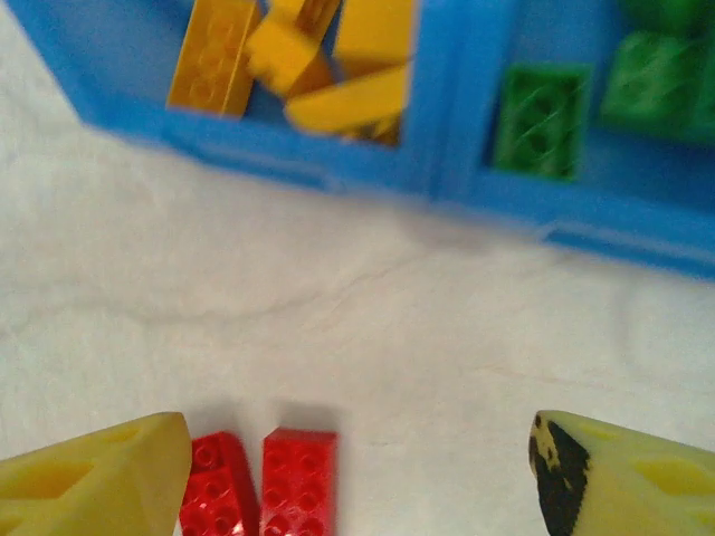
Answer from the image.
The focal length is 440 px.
Viewed in portrait after an anticlockwise quarter-turn, does the green lego brick at (x=544, y=97) lie toward the top or bottom?
Answer:
top
If the gripper moves right in the camera's view, relative to the green lego brick at (x=544, y=97) is it heading toward it or away from it?
Answer:
toward it
Which way should the camera pan to bring the blue tray at (x=639, y=206) to the centre of the view, right or left?
Answer:
right
